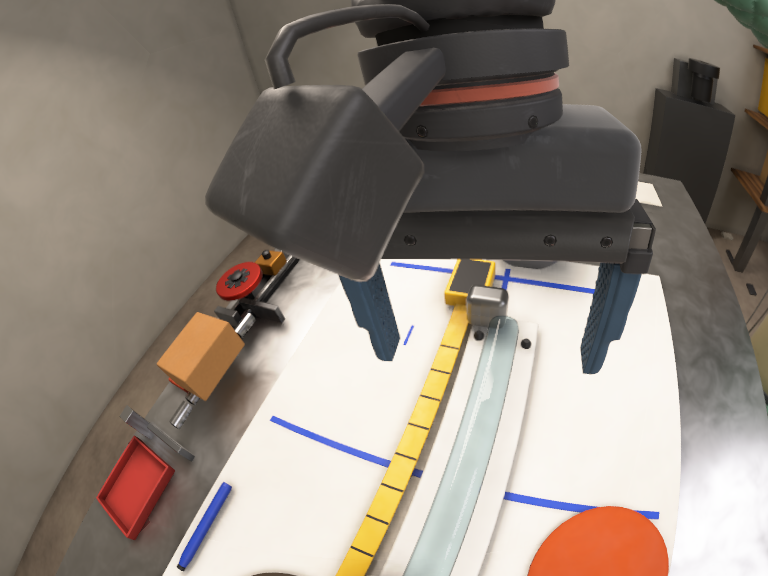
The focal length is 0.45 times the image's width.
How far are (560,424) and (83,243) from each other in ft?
6.87

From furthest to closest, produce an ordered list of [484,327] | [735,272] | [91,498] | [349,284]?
[735,272] → [91,498] → [484,327] → [349,284]

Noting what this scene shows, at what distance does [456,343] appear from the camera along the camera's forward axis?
0.49 m

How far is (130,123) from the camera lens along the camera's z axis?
144.1cm

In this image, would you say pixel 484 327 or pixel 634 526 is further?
pixel 484 327

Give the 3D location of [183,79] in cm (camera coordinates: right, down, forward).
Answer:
(-127.7, -132.8, 166.9)

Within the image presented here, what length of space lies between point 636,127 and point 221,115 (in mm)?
2663

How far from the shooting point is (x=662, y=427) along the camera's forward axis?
32.6cm

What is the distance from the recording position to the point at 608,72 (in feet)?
4.40

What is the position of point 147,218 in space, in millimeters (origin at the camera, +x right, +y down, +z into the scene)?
(-1405, -413, 1699)

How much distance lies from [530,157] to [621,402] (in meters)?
0.44

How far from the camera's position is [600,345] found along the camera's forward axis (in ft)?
0.48

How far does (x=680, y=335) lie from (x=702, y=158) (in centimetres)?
167.1

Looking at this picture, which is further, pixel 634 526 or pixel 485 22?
pixel 634 526

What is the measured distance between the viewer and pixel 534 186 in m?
0.10

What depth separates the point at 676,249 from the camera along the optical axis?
1.802ft

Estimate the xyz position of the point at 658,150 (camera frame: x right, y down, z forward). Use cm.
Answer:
(147.1, -73.7, 134.3)

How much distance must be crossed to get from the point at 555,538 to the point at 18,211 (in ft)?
7.02

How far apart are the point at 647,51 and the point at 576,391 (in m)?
1.94

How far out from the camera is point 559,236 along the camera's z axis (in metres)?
0.11

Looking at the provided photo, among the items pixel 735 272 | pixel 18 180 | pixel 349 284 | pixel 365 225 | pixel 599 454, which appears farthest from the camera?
pixel 735 272

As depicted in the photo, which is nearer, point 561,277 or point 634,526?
point 634,526

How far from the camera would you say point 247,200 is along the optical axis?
1.65 inches
